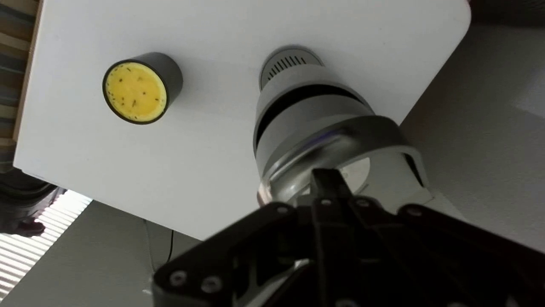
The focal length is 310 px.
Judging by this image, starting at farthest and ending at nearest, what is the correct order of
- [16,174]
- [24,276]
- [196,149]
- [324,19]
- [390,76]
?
[24,276] > [16,174] > [196,149] > [390,76] > [324,19]

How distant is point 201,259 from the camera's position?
92 millimetres

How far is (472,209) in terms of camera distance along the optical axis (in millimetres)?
600

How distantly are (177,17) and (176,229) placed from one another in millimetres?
419

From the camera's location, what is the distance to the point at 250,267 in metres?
0.10

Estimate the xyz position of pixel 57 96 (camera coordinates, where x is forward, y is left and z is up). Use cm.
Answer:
(53.6, 36.9, 10.1)

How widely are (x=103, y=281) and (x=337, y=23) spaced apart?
968 millimetres

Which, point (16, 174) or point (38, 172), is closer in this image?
point (38, 172)

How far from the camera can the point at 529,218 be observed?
507 mm

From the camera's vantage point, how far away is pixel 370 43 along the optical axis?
1.663ft

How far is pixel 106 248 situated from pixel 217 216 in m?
0.58

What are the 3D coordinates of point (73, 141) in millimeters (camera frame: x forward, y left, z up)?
(574, 365, 26)

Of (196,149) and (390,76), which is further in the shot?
(196,149)

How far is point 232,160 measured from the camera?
59.6cm

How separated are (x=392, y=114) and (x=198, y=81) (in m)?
0.35

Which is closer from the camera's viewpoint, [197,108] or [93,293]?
[197,108]

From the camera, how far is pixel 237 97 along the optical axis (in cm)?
54.2

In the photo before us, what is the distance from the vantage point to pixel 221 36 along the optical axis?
0.50m

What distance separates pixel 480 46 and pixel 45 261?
1328 millimetres

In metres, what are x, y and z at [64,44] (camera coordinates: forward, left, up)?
(0.500, 0.332, 0.177)

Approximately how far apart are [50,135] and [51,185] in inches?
19.07

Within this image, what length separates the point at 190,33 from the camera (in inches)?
19.47

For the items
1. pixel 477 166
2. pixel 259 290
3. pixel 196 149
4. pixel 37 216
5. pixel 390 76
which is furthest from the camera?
pixel 37 216
